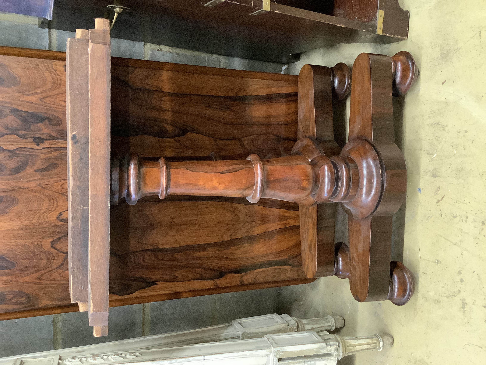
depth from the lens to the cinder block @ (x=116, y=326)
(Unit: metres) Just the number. 1.406
